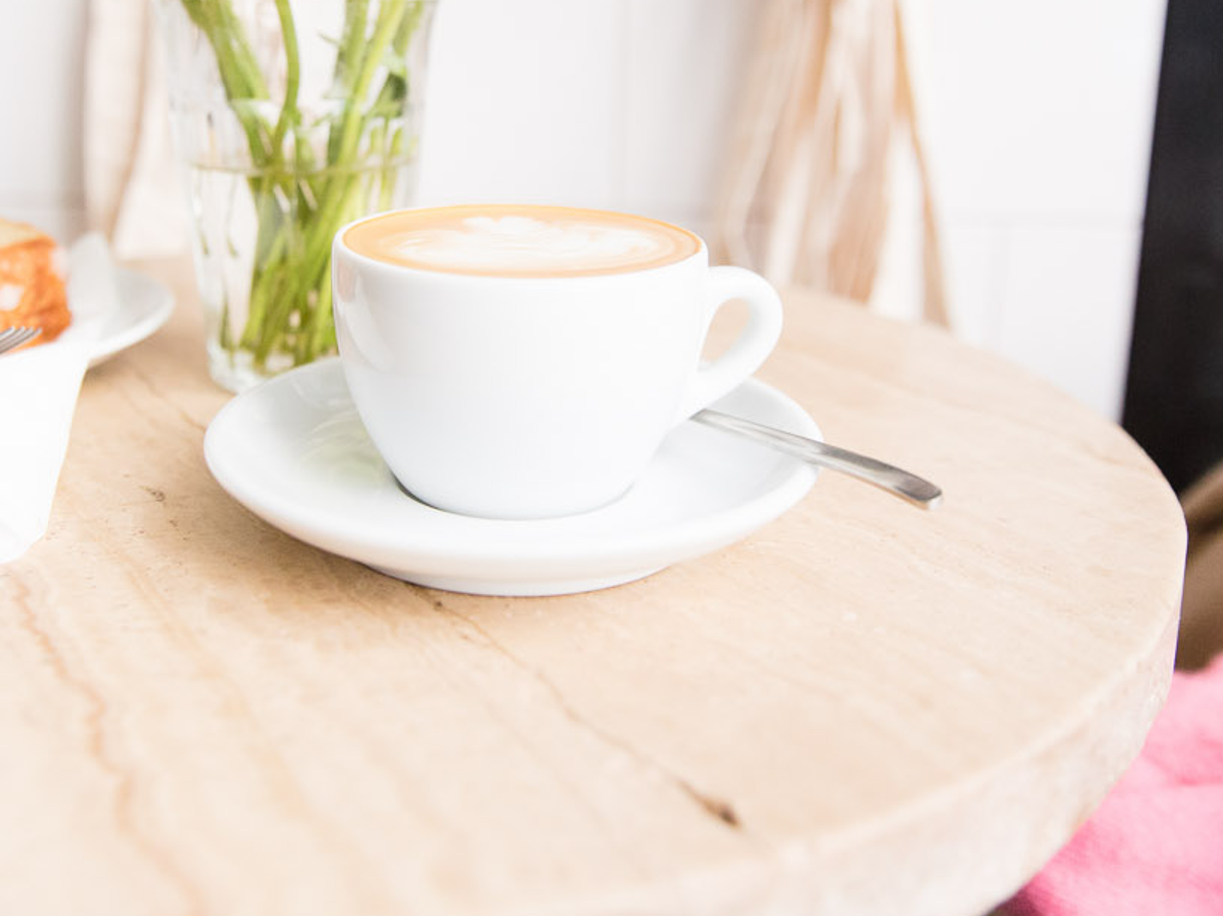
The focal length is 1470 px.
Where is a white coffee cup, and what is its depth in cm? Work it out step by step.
Position in the image: (533, 349)
Endpoints: (340, 353), (777, 337)
Size in pixels = √((777 − 340)² + (353 − 337)²) = 437 px
Physical size ≈ 10.4 cm
Distance = focal length × physical size ÷ size in pixels = 1470 × 10.4 ÷ 437 = 35.0 cm
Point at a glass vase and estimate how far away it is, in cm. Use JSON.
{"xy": [288, 150], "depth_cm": 47.4}
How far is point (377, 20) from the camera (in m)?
0.469
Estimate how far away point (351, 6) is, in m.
0.467
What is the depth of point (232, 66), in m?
0.463
